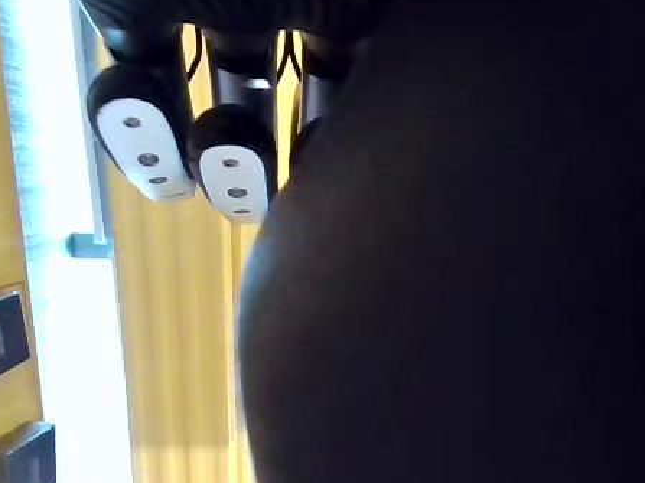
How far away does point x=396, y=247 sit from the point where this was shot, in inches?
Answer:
2.7 inches from the camera.
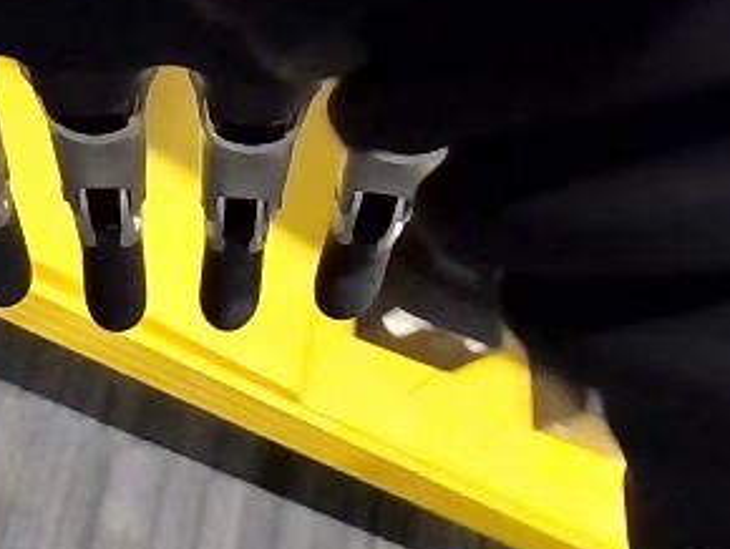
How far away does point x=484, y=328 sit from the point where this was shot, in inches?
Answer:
23.6 inches from the camera.
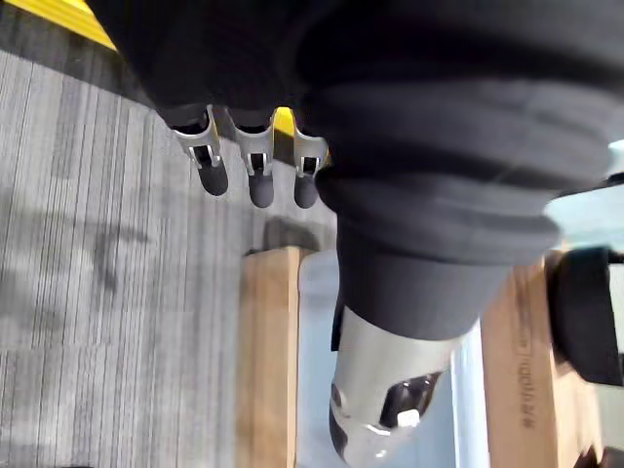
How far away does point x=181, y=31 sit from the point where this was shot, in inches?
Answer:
2.5 inches from the camera.
